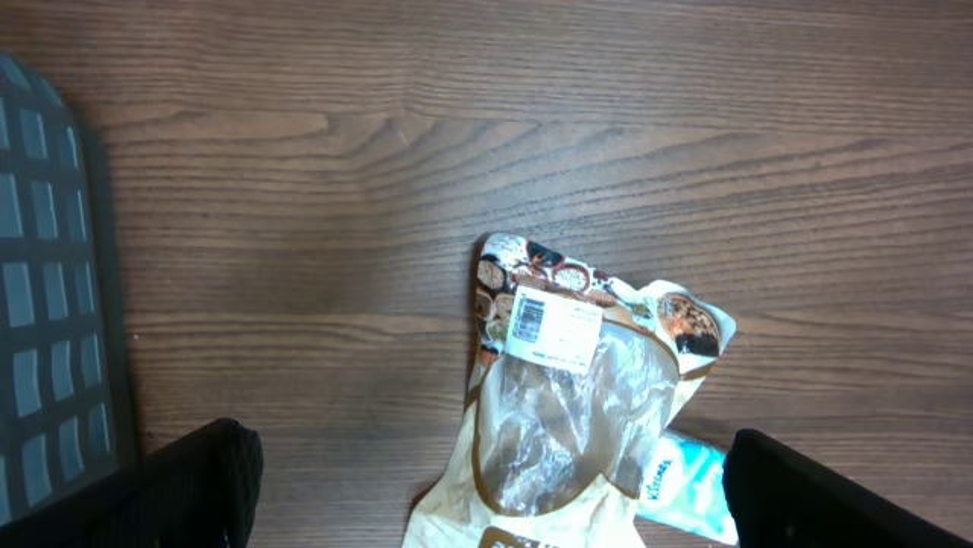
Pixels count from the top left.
Is my end effector aligned on the white barcode label inside 1.7 inches? True or false?
false
2.6 inches forward along the gripper axis — would that still leave it short of the snack bag @ (599, 352)? True or false?
true
how much further forward from the fingertips to the white barcode label
Measured along the approach axis, the fingertips are short of the white barcode label by 6.4 inches.
Which way, and how far, should the hand shift sideways to be centered on the snack bag @ (599, 352)?
With respect to the gripper tips, the lateral displacement of the snack bag @ (599, 352) is 2.4 inches right.
